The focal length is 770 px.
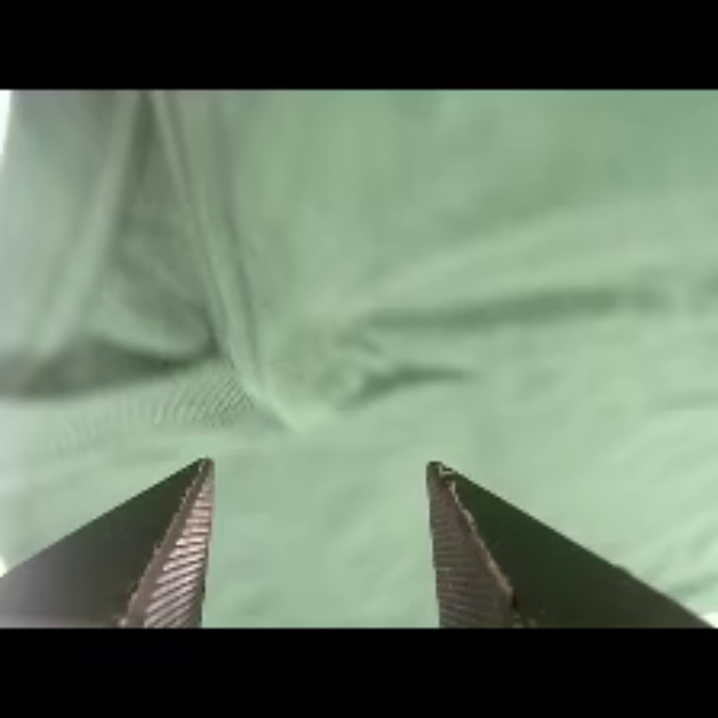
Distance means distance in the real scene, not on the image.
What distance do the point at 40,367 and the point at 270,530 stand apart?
10.6 centimetres

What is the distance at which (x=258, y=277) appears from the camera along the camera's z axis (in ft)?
0.685

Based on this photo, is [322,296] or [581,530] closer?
[322,296]

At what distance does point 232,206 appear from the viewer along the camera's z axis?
194mm

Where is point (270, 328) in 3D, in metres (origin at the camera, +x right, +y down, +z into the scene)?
(-0.018, -0.012, 0.220)

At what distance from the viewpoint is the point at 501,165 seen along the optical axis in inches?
8.49

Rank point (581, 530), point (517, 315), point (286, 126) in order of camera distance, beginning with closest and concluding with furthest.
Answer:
1. point (286, 126)
2. point (517, 315)
3. point (581, 530)

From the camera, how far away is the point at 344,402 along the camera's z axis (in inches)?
9.76

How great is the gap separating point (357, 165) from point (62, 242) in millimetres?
76

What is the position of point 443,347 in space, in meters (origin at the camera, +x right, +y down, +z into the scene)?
(0.035, -0.008, 0.249)

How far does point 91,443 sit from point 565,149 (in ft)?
0.527

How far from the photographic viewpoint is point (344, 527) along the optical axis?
28.7 cm

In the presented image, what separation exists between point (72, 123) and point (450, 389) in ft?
0.482

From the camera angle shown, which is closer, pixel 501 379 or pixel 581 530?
pixel 501 379

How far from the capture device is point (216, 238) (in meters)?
0.198

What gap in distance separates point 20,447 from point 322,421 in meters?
0.091

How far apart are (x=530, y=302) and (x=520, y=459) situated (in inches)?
2.97

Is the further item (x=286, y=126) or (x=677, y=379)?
(x=677, y=379)

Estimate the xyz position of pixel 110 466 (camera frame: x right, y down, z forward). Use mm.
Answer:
(-67, 28, 230)

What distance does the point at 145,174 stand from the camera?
0.599ft

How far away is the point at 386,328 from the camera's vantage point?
0.236 metres

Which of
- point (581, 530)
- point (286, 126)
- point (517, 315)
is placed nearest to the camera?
point (286, 126)

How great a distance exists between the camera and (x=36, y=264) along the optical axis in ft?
0.612
